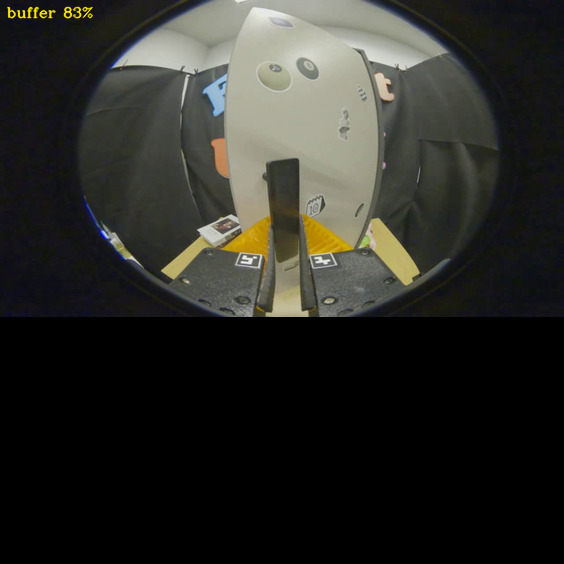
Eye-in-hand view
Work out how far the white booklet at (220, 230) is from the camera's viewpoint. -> Around 574 mm.
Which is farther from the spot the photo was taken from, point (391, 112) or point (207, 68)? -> Point (207, 68).
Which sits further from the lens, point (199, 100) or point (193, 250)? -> Point (199, 100).
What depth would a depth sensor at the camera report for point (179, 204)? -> Around 766 mm.
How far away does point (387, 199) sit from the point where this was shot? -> Around 828 mm.
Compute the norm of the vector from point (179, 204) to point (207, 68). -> Around 1346 mm.
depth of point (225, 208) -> Around 891 mm.
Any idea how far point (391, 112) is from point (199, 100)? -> Around 1464 mm.
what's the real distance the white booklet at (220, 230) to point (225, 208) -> Around 334 mm.
